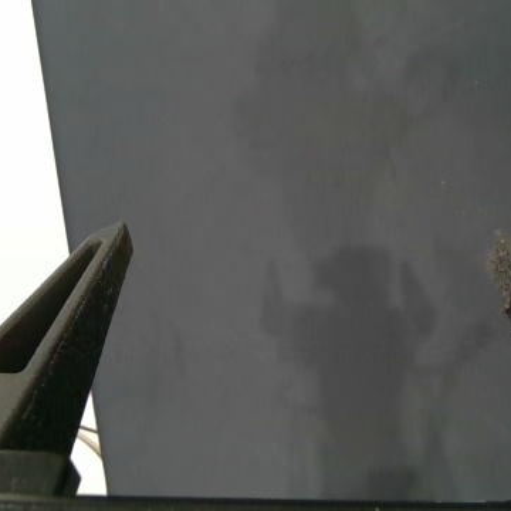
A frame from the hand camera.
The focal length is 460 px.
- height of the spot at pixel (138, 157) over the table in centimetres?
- 0.0 centimetres
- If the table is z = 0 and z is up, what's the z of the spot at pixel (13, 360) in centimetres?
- 29.5 centimetres
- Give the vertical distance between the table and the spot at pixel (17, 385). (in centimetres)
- 30.4 centimetres
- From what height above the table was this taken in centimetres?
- 36.9 centimetres
